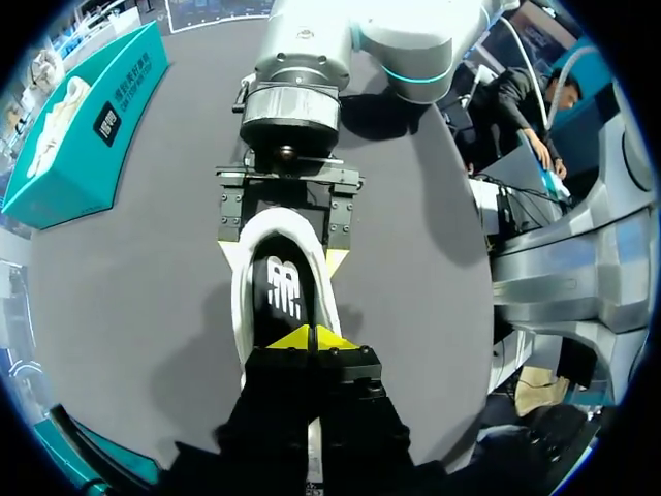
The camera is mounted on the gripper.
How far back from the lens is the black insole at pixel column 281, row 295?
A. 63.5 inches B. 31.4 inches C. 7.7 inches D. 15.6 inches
C
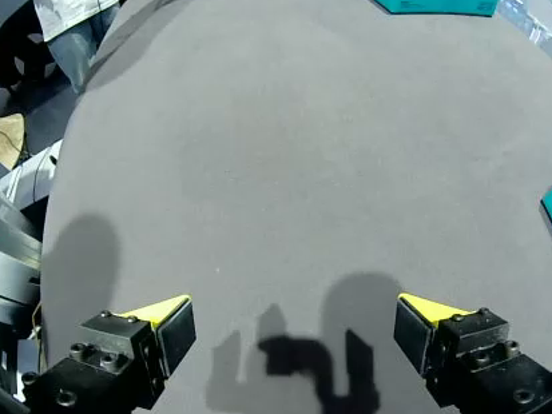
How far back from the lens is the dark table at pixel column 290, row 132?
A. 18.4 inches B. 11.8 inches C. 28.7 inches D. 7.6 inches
B
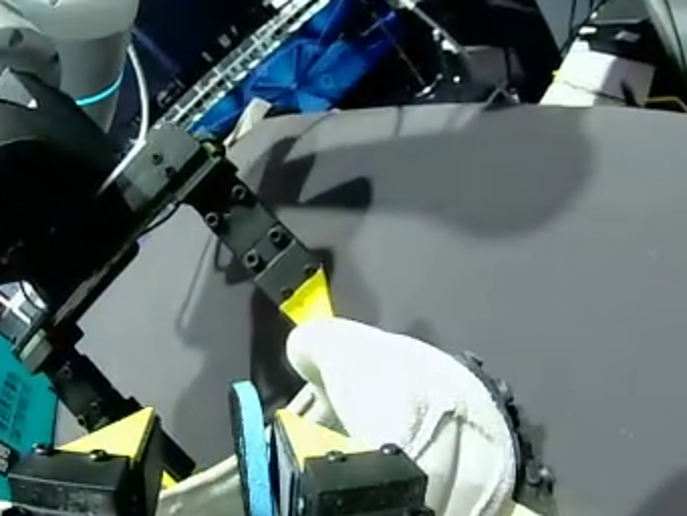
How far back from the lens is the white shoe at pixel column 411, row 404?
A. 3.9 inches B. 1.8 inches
A
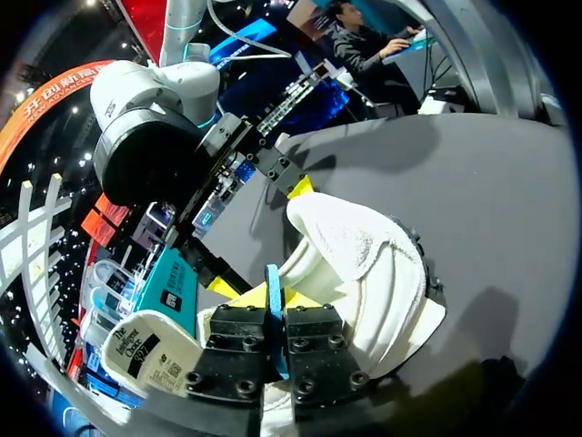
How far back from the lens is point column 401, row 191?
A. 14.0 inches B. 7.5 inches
B
